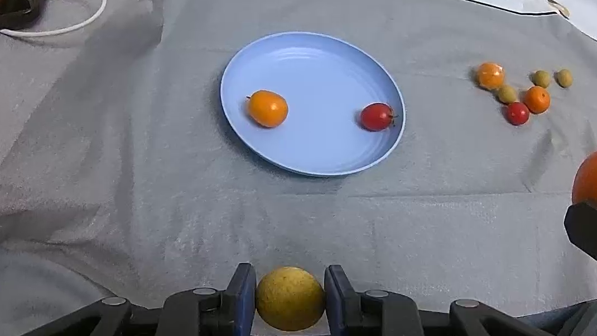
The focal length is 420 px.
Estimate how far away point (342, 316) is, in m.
0.103
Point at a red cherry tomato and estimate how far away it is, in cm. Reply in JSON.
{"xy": [376, 116], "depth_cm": 40.7}
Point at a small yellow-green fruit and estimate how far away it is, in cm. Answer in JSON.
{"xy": [290, 298], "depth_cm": 12.4}
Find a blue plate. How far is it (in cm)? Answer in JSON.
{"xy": [327, 81], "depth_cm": 44.3}
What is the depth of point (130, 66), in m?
0.384
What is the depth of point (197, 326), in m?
0.086
